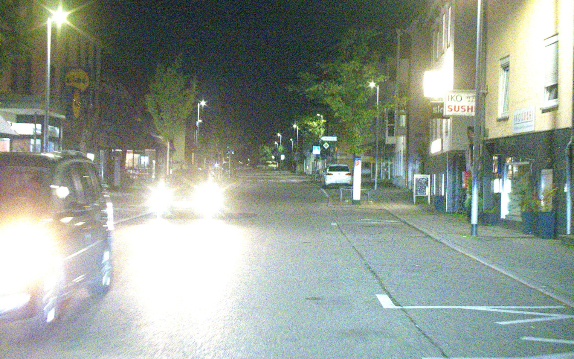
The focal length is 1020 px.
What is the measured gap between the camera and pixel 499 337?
931 cm

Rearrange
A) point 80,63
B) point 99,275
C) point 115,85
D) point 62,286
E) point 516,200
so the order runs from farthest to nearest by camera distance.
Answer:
point 115,85 → point 80,63 → point 516,200 → point 99,275 → point 62,286

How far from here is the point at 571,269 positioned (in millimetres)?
15335

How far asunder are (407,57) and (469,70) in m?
21.9

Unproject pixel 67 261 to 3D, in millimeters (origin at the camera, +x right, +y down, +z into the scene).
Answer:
(-1982, 778, 9331)

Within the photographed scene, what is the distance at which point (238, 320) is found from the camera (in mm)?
10260

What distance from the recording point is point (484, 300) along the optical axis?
11901 millimetres

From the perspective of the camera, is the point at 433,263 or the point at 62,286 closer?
the point at 62,286

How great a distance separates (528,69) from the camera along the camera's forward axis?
79.6ft

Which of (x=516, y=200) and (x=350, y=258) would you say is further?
(x=516, y=200)

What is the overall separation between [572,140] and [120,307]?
12.3 m

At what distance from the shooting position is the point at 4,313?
887cm

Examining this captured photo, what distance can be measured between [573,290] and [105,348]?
21.0 ft

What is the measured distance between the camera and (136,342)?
8965 millimetres

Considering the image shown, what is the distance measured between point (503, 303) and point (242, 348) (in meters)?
4.10

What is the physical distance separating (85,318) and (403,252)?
909 cm

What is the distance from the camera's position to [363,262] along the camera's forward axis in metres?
16.5

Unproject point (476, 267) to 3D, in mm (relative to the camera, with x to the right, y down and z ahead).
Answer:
(2971, 1403, 15849)

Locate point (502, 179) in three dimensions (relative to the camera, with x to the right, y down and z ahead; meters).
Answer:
(5.76, 0.10, 27.09)

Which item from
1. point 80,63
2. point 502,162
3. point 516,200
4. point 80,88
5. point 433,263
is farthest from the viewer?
point 80,63

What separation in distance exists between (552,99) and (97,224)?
14.2 m

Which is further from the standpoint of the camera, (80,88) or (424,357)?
(80,88)

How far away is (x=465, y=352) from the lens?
28.3 feet
